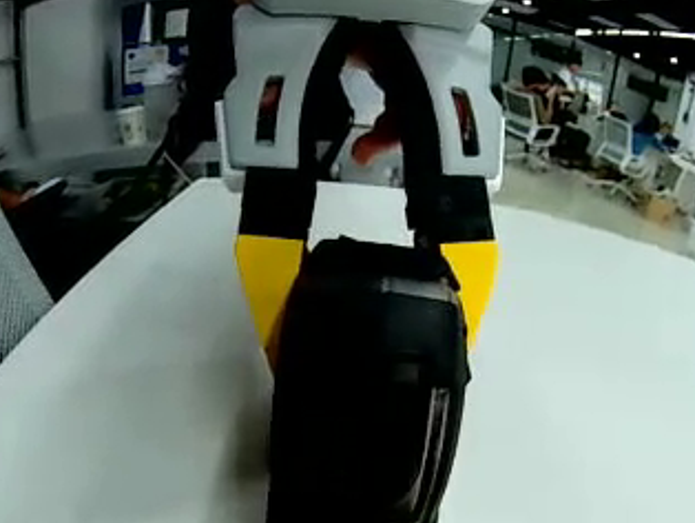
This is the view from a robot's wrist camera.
(1) What's the camera depth reading for the surface at (443, 43)? In centimetres, please. Format: JSON
Solution: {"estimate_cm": 15.8}
(2) What's the camera depth reading for the surface at (454, 402)? In centimetres, please. Format: JSON
Solution: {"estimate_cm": 10.2}
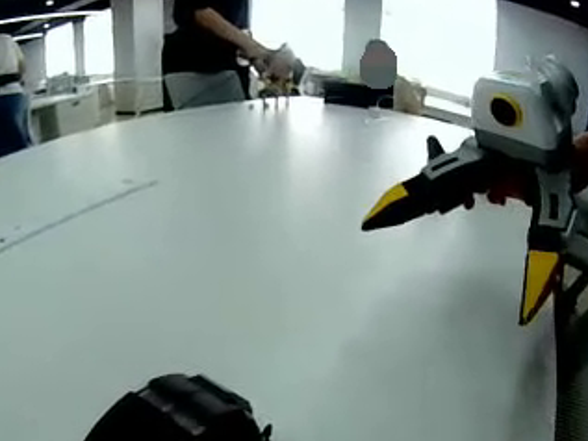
(3) What's the camera depth reading for the surface at (264, 362)? In centimetres, please. Format: JSON
Solution: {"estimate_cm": 26.2}
(4) What's the camera depth reading for the surface at (431, 30)? In centimetres, please. Format: JSON
Solution: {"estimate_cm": 481.1}
